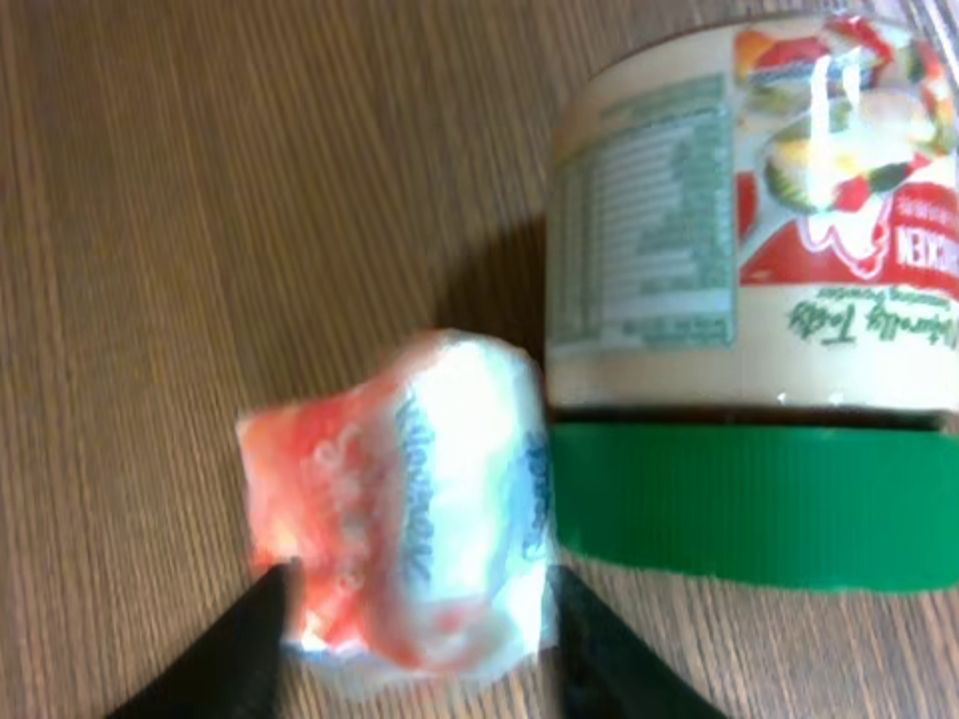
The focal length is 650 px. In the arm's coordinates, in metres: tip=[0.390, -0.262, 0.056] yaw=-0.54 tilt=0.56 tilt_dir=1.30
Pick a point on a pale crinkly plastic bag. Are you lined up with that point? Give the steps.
Pale crinkly plastic bag: at (412, 456)
Spot straight below the gripper: (430, 581)
Offset right in the image ≈ -0.002 m
Offset up in the image ≈ 0.020 m
Image right, in the arm's axes = (cos(yaw), sin(yaw)) = (cos(-0.54), sin(-0.54)) = (0.858, -0.514)
Image up, in the arm's axes = (-sin(yaw), cos(yaw)) = (0.514, 0.858)
Move = offset right * image right + offset up * image up = -0.002 * (0.858, -0.514) + 0.020 * (0.514, 0.858) = (0.009, 0.018) m
New position = tip + move = (0.390, -0.262) + (0.009, 0.018) = (0.399, -0.244) m
Length of the move = sqrt(0.009^2 + 0.018^2) = 0.02012 m
Lined up (within 0.02 m)? 0.02012 >= 0.02, so no
